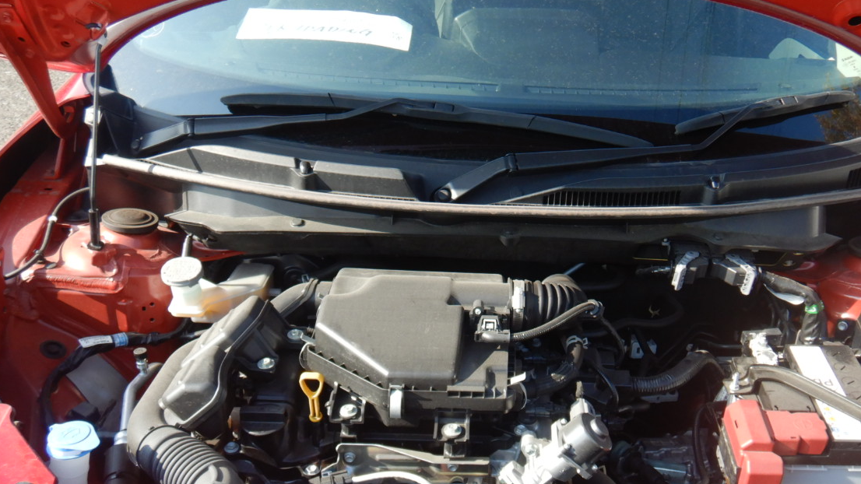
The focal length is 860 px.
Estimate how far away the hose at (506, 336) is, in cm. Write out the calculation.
Endpoints: (475, 331), (601, 313)
True size ≈ 16.7 cm
Size in the image = √((601 − 475)² + (331 − 313)²) = 127 px
Depth = focal length × true size / size in the image = 860 × 16.7 / 127 = 113.1 cm
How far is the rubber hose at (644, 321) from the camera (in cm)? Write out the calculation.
Endpoints: (617, 329), (679, 301)
True size ≈ 10.0 cm
Size in the image = √((679 − 617)² + (329 − 301)²) = 68 px
Depth = focal length × true size / size in the image = 860 × 10.0 / 68 = 126.5 cm
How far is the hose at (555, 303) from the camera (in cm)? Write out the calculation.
Endpoints: (516, 327), (583, 291)
True size ≈ 10.3 cm
Size in the image = √((583 − 516)² + (327 − 291)²) = 76 px
Depth = focal length × true size / size in the image = 860 × 10.3 / 76 = 116.6 cm
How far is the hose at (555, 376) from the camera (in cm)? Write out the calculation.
Endpoints: (584, 341), (529, 398)
True size ≈ 10.1 cm
Size in the image = √((584 − 529)² + (398 − 341)²) = 79 px
Depth = focal length × true size / size in the image = 860 × 10.1 / 79 = 109.9 cm
